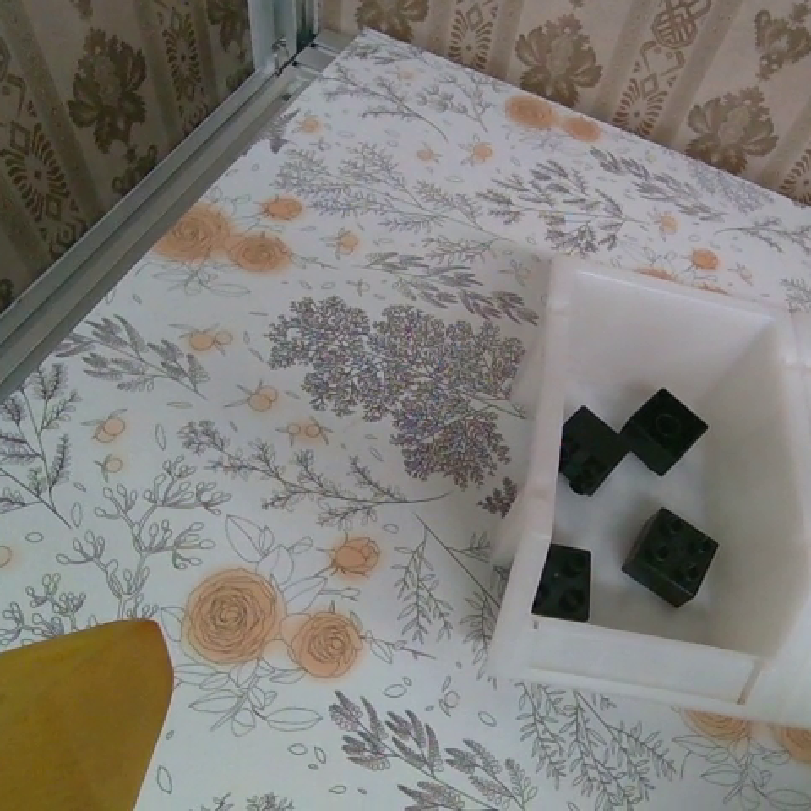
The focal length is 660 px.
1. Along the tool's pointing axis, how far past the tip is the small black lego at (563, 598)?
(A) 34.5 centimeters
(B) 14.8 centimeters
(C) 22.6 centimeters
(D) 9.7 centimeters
(B) 14.8 centimeters
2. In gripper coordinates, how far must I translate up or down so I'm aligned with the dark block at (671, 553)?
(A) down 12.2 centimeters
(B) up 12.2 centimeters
(A) down 12.2 centimeters
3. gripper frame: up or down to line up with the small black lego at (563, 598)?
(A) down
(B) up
(A) down
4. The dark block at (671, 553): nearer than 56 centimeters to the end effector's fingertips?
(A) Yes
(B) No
(A) Yes
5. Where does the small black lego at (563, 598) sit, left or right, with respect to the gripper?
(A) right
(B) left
(A) right
